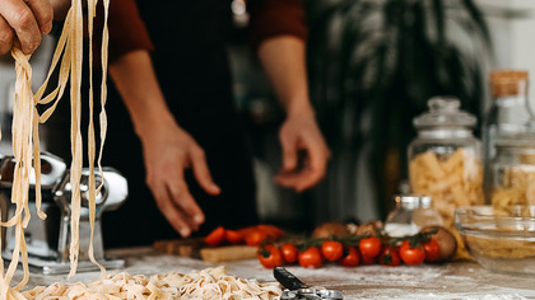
How wide should I open the fingers to get around the glass jar with pasta at [446, 158], in metres? Leave out the unit.
0.11
Need to know how long the glass jar with pasta at [446, 158] is before moving on. Use metres. Leave out the unit.
0.20
Find the distance between the glass jar with pasta at [446, 158] and the camera. Use metres. Leave out the unit.
1.86
